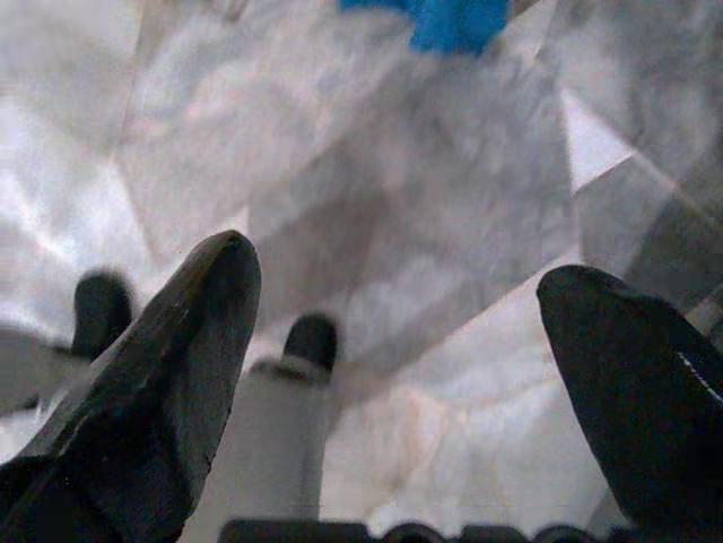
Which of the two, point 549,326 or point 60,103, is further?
point 60,103

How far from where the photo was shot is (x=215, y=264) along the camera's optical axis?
79 mm

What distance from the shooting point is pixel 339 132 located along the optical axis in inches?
23.91

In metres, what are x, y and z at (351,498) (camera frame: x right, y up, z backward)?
(-0.011, -0.316, -0.630)

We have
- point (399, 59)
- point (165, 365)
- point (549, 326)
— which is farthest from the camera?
point (399, 59)

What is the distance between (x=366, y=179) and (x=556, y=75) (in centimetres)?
29.0

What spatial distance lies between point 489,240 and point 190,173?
1.346 ft

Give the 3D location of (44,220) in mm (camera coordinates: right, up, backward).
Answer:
(-423, 66, -611)

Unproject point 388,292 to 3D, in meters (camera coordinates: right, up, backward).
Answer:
(0.037, -0.031, -0.614)

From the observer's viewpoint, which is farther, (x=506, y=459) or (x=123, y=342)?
(x=506, y=459)

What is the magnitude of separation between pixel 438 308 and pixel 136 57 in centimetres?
52.7

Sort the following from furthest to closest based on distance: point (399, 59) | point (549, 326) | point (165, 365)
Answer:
point (399, 59)
point (549, 326)
point (165, 365)

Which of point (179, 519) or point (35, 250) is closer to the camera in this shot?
point (179, 519)

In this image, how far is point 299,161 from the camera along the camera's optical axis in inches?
23.93

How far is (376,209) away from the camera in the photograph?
24.02 inches

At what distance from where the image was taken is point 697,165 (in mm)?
612

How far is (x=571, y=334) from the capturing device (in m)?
0.093

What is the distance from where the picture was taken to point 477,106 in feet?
1.991

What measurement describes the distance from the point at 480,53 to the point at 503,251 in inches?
10.45

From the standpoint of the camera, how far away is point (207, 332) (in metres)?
0.072

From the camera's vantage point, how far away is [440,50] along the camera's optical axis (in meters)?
0.598

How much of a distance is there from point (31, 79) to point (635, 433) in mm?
773

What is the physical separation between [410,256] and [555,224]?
19.9 cm
